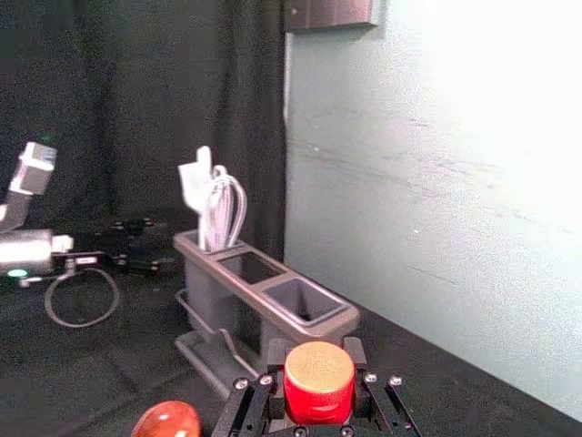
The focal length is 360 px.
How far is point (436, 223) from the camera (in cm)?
78.2
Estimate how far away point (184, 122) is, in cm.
93.8
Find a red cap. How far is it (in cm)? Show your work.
Position in the image: (320, 372)
Edge pixels: (284, 382), (353, 382)
Span in the image = 353 - 284 = 69 px
True span ~ 2.5 cm
Distance = focal length * true span / span in the image = 360 * 2.5 / 69 = 13.0 cm
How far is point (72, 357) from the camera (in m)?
0.448
